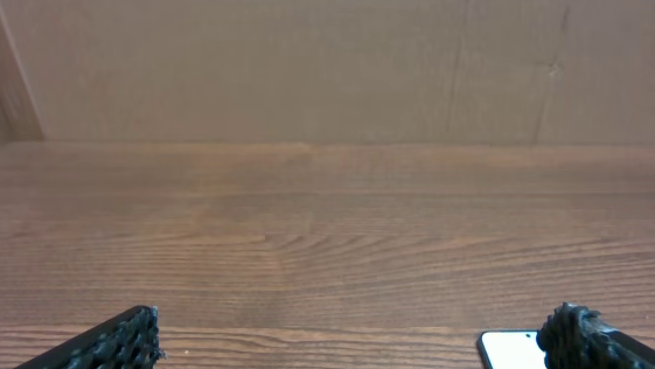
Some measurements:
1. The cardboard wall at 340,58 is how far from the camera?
562 mm.
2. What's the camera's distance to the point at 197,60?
573 mm.
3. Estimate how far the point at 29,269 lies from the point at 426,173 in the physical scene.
456 mm.
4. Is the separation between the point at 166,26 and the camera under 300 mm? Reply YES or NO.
NO.
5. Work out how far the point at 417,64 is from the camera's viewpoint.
561 mm.
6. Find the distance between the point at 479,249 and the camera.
375 mm.
